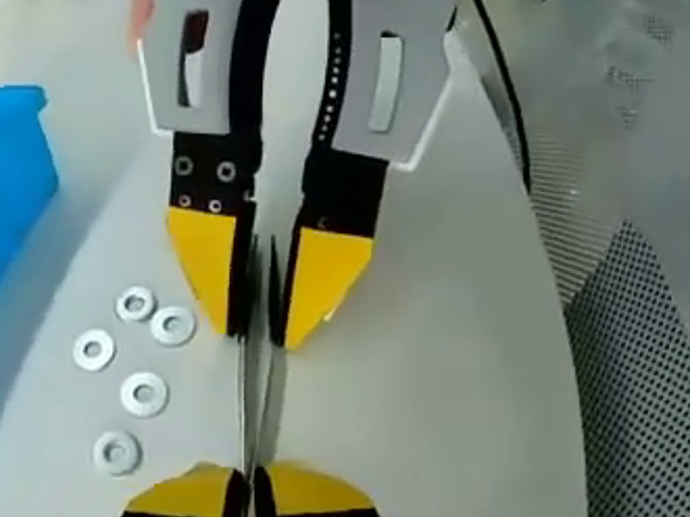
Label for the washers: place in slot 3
- Camera-to-tweezers near (247, 409) range? Answer in a sentence.
- The distance from the camera to the tweezers near (247, 409) is 5.1 inches.
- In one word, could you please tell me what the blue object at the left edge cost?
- Unknown
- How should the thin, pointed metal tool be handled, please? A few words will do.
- Gently, without bending the tips
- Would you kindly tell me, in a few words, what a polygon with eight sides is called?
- An octagon
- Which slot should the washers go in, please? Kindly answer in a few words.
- Slot 3
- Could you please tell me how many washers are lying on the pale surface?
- Five washers
